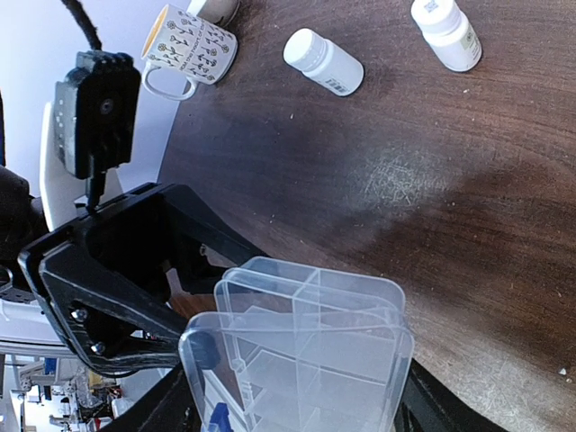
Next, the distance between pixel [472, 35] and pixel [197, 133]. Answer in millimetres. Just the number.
394
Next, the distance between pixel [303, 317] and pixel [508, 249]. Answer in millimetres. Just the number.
121
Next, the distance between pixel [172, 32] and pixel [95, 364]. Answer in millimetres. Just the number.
373
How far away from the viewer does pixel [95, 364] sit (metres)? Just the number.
0.115
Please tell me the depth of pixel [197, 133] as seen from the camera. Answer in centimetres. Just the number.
43.9
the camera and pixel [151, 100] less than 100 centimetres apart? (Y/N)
Y.
